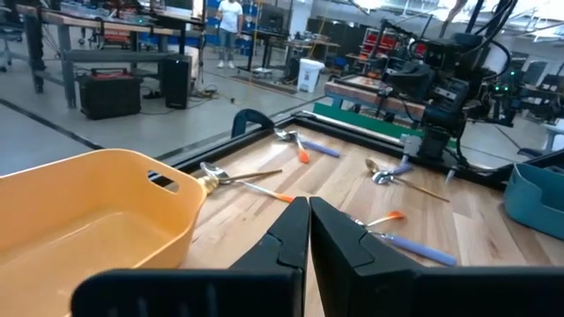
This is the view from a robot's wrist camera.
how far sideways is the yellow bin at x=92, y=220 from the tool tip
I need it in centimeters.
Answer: Relative to the jaws, the side-to-side position of the yellow bin at x=92, y=220 is 22.1 centimeters left.
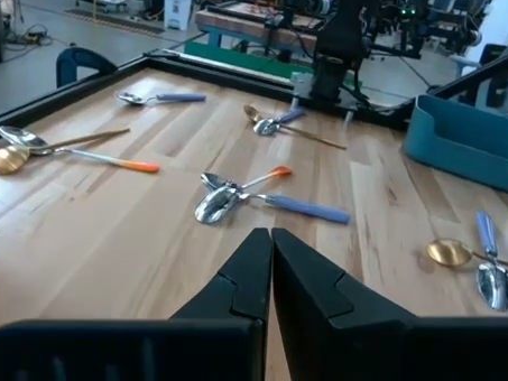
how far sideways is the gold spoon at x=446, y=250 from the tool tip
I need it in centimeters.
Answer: Relative to the jaws, the side-to-side position of the gold spoon at x=446, y=250 is 20.3 centimeters right.
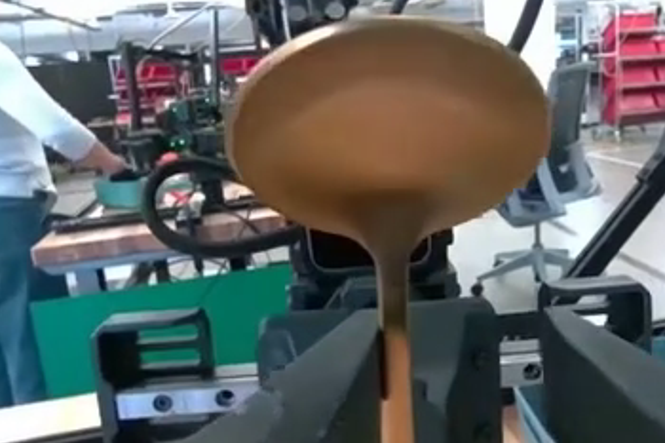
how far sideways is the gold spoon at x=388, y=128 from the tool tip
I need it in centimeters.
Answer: Relative to the jaws, the side-to-side position of the gold spoon at x=388, y=128 is 1.3 centimeters left.
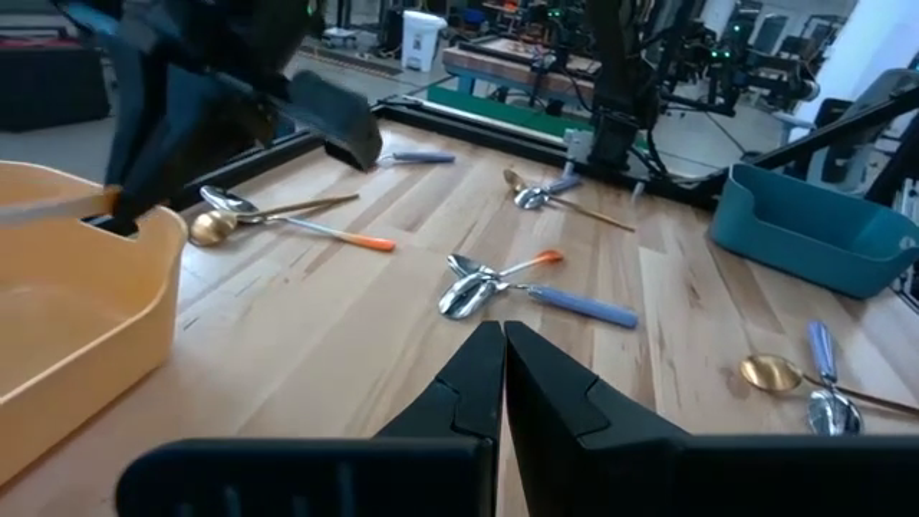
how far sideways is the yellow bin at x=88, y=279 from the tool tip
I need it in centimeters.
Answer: Relative to the jaws, the side-to-side position of the yellow bin at x=88, y=279 is 24.6 centimeters left.
